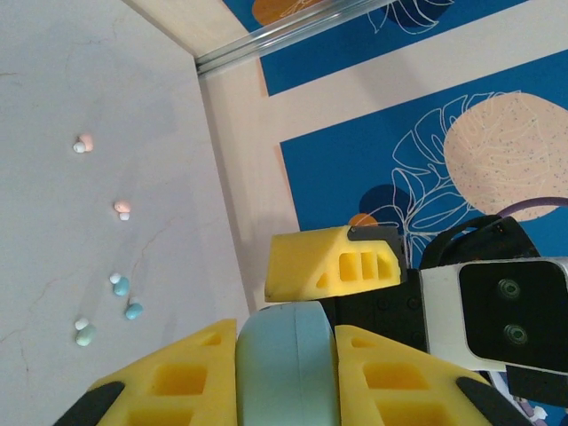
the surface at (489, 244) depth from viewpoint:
22cm
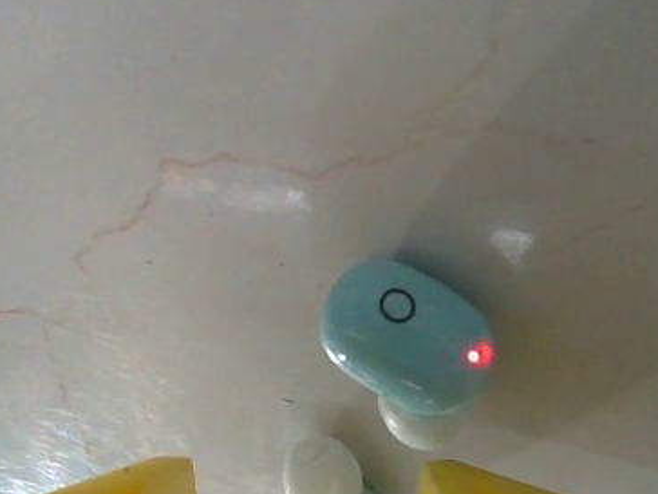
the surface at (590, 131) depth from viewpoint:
7cm
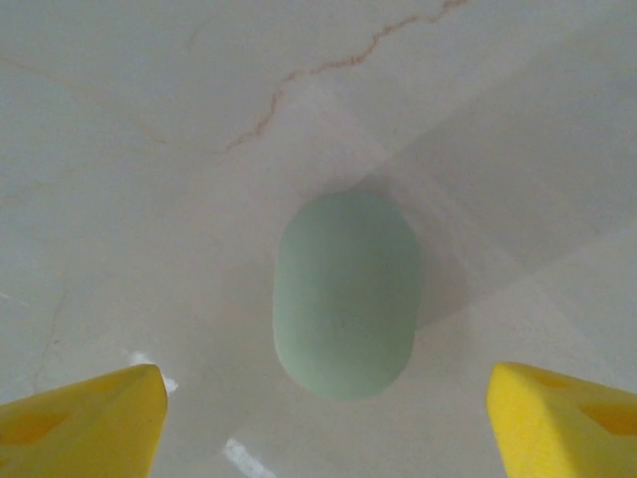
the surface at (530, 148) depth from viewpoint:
12cm
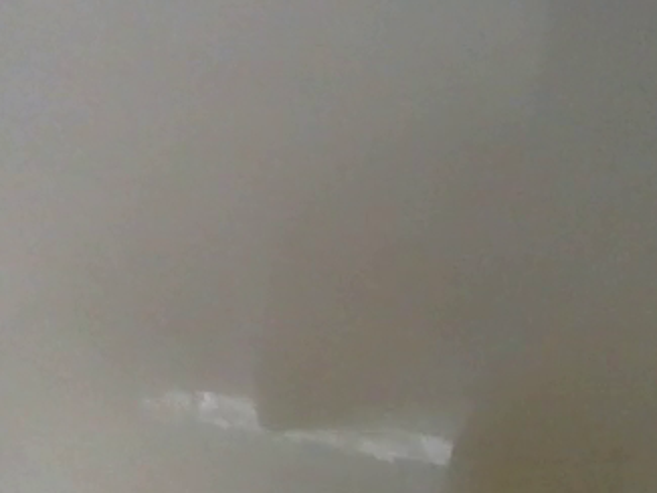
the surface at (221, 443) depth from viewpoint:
10cm
